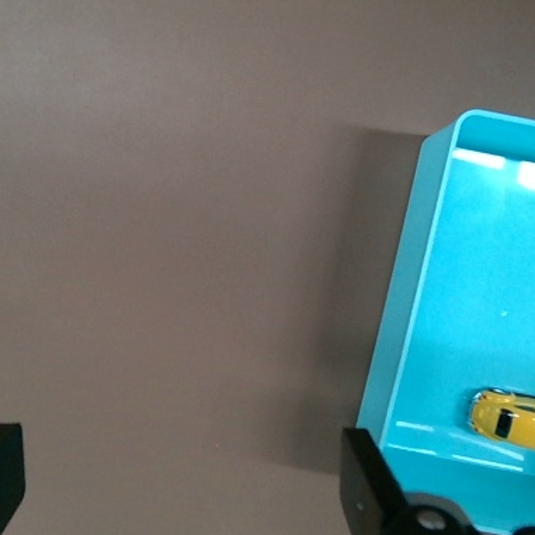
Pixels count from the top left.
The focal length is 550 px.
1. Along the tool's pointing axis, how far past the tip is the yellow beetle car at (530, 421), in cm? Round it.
~30 centimeters
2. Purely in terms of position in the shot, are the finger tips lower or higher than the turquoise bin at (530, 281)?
lower
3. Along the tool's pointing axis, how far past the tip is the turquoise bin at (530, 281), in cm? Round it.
~33 centimeters
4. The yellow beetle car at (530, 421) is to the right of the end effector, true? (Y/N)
Y
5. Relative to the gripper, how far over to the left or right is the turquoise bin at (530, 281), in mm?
right 296 millimeters
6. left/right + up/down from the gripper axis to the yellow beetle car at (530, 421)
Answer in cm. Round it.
right 29 centimeters, then down 14 centimeters
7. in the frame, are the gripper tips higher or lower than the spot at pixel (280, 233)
lower
